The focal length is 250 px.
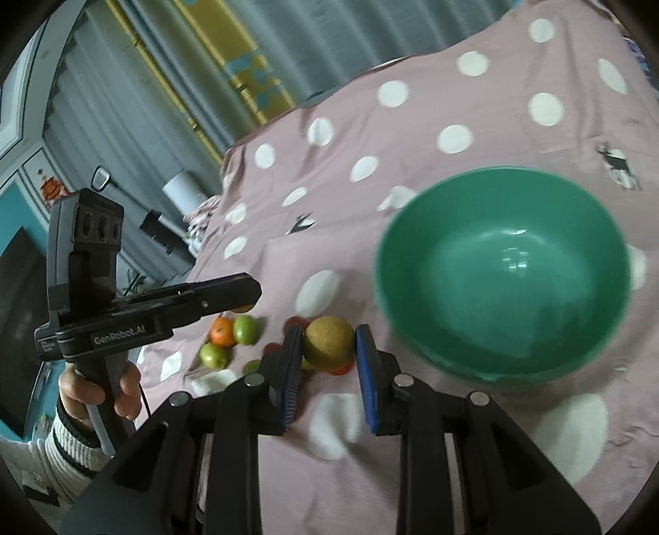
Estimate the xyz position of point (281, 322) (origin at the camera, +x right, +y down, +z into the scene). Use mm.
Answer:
(-66, 73, 333)

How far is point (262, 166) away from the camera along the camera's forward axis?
67.8 cm

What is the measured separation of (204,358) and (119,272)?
243.4 cm

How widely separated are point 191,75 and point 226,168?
2.011 ft

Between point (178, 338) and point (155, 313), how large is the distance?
1.377ft

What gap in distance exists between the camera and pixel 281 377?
81 millimetres

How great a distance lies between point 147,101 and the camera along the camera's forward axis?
34.81 inches

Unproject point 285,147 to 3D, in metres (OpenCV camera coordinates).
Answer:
(-0.123, -0.329, 0.620)

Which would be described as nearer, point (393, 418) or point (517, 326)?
point (393, 418)

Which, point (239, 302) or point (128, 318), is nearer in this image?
point (128, 318)

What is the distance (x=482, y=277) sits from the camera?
0.718ft

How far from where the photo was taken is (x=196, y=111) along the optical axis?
2.882ft

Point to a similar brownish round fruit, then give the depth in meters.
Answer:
(328, 344), 0.108 meters

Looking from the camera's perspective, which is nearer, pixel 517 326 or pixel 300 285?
pixel 517 326

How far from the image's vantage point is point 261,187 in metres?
0.697

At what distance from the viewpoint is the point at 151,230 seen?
1.249m

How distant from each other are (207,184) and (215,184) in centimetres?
5.3

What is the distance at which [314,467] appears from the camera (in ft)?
0.480
